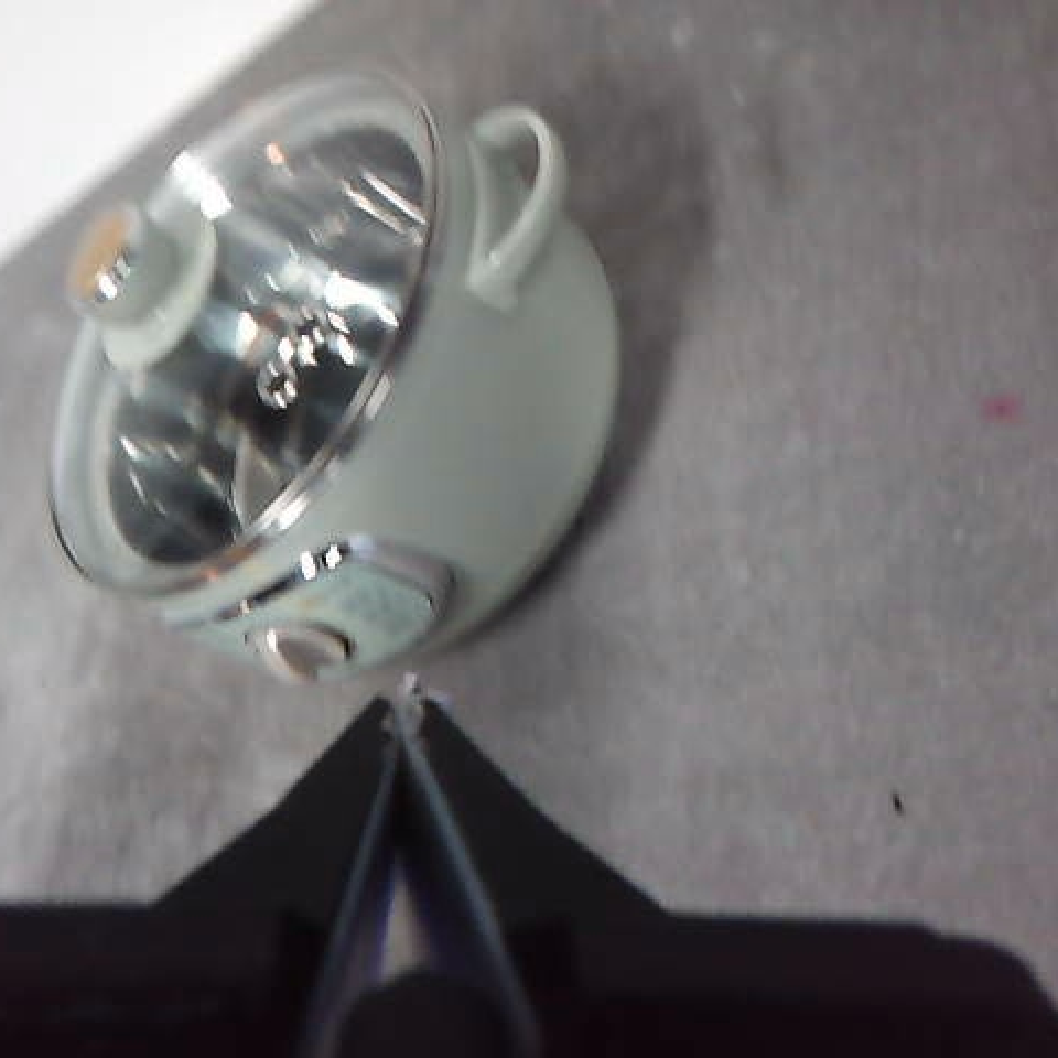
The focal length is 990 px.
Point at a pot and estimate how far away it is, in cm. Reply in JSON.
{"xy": [322, 516], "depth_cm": 34.2}
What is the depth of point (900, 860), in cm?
30.2
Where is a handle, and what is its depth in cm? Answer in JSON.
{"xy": [499, 263], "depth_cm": 33.5}
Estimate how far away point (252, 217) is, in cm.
44.3
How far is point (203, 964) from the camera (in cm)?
5.4
